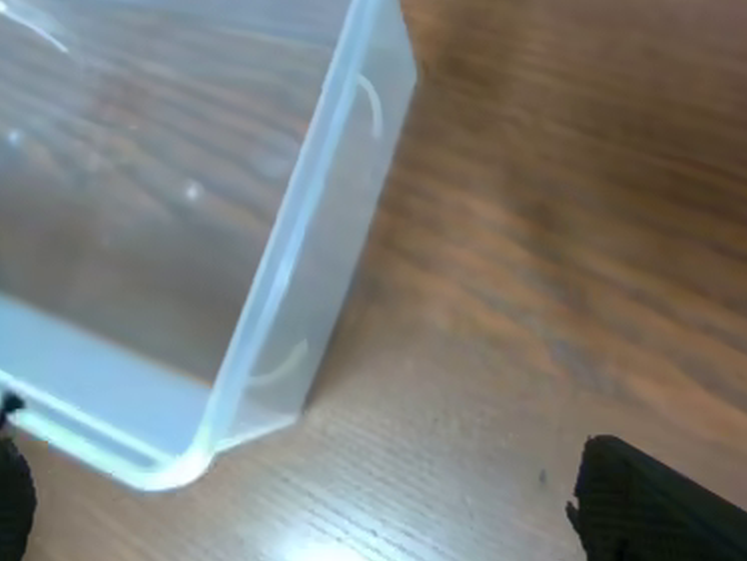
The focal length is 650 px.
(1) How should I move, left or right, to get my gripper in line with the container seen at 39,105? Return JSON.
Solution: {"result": "left"}
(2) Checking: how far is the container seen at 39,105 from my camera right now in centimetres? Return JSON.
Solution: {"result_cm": 34.7}
